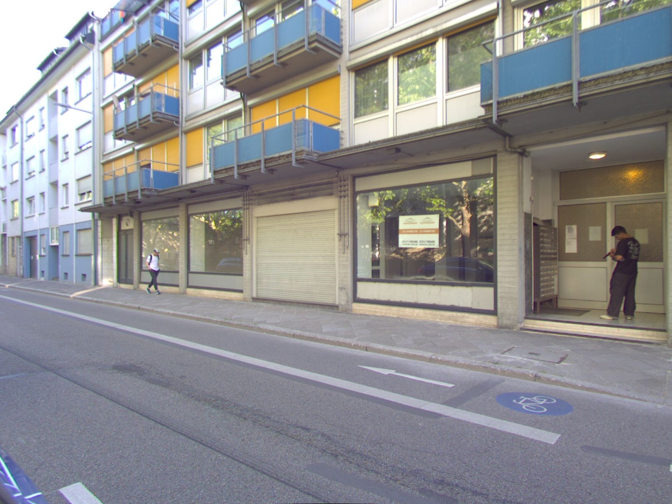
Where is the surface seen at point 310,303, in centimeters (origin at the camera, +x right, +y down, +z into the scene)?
(-70, 136, 1140)

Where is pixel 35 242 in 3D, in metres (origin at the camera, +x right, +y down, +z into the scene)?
(-22.82, -0.74, 31.60)

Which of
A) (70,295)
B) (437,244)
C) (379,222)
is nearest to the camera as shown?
(437,244)

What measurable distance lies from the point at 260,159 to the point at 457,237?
7823 millimetres

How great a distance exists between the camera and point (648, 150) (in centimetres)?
822

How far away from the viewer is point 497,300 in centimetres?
817

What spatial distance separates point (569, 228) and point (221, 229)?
16384 mm

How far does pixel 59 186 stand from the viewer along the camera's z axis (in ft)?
83.5

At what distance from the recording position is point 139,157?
1829 centimetres

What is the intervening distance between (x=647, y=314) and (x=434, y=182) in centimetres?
499

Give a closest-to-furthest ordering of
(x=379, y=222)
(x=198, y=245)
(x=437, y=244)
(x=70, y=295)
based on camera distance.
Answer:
(x=437, y=244) < (x=379, y=222) < (x=198, y=245) < (x=70, y=295)

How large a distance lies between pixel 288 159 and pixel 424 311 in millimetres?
4615

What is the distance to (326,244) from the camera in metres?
11.1

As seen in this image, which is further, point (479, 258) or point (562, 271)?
point (479, 258)

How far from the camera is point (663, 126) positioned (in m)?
6.63

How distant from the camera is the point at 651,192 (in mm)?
8502

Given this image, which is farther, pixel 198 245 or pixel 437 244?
pixel 198 245

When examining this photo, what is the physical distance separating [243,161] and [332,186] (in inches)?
98.3

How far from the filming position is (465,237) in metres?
19.5

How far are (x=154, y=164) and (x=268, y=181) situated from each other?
25.4 feet

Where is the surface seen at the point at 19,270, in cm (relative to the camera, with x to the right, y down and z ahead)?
(-2497, 139, 3277)

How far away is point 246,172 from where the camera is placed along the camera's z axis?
432 inches

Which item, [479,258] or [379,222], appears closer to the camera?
[379,222]
